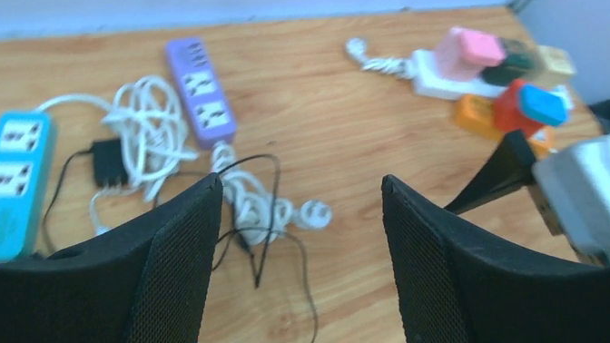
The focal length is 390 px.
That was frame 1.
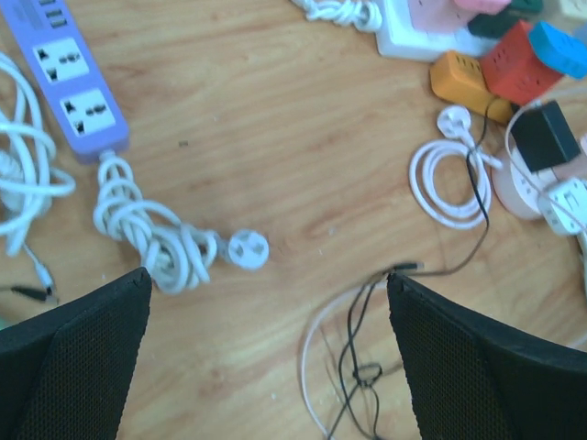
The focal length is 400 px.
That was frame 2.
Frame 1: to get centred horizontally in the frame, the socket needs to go right.
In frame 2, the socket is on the left.
